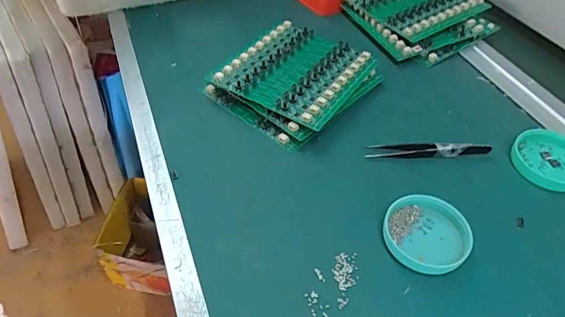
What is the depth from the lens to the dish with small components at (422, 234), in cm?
32.5
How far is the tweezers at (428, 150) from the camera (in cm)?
38.9
